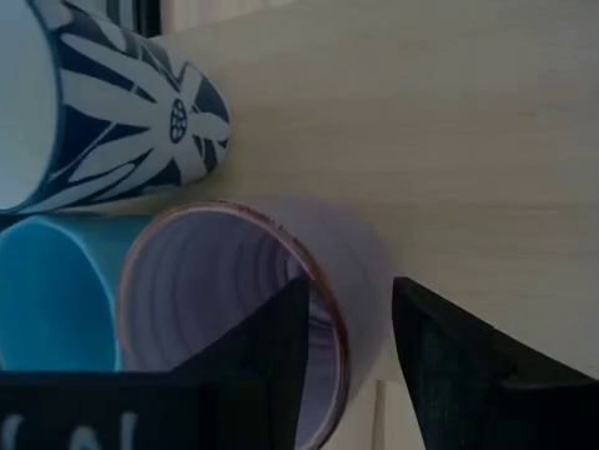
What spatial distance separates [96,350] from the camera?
0.209m

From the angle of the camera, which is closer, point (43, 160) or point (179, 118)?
point (43, 160)

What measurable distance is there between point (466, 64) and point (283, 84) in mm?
88

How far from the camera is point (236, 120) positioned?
0.224 metres

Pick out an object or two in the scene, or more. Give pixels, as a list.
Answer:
- lilac mug (232,314)

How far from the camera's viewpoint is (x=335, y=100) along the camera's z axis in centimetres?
19.8

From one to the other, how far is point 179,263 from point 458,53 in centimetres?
14.4

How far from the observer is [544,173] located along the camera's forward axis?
0.162 m

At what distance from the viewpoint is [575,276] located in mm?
160

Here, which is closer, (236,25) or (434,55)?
(434,55)

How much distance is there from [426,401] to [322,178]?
139 mm

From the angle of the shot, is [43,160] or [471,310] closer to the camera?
[43,160]

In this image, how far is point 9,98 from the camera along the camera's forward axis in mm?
140

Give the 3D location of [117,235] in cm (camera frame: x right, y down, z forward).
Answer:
(-7.3, 0.4, 16.6)

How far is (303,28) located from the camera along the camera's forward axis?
0.200m

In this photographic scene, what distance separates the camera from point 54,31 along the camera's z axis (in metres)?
0.134

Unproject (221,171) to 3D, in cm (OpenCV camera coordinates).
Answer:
(-4.4, -3.0, 23.2)
